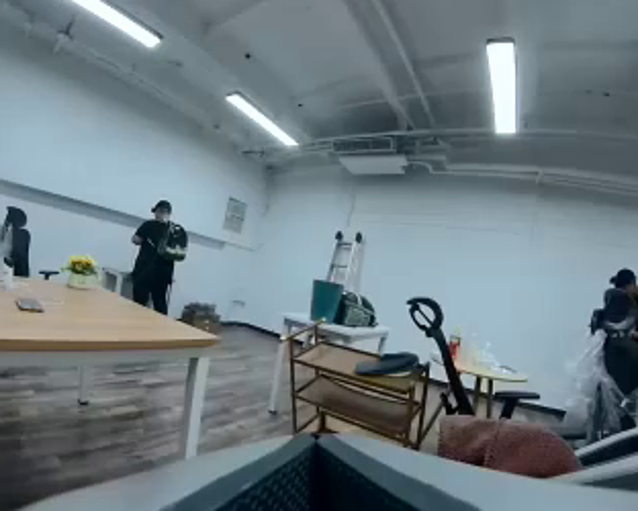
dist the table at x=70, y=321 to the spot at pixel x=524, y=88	13.7 feet
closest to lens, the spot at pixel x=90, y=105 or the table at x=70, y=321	The table at x=70, y=321
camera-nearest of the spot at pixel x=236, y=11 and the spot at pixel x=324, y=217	The spot at pixel x=236, y=11
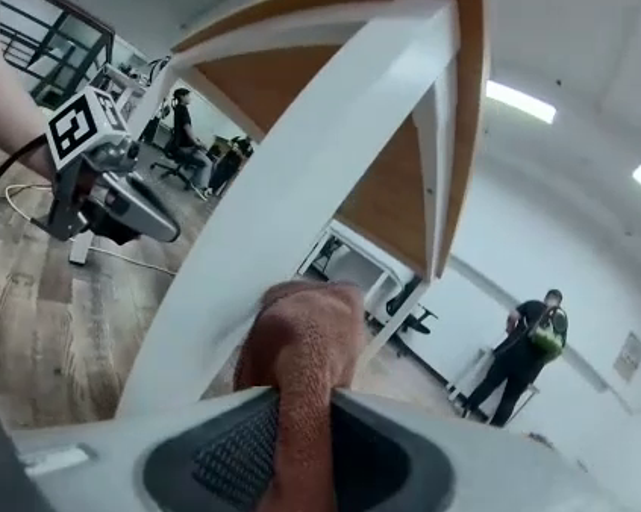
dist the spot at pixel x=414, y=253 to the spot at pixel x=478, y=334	8.2 feet
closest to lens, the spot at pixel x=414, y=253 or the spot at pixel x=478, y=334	The spot at pixel x=414, y=253
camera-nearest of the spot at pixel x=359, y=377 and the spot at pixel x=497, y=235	The spot at pixel x=359, y=377
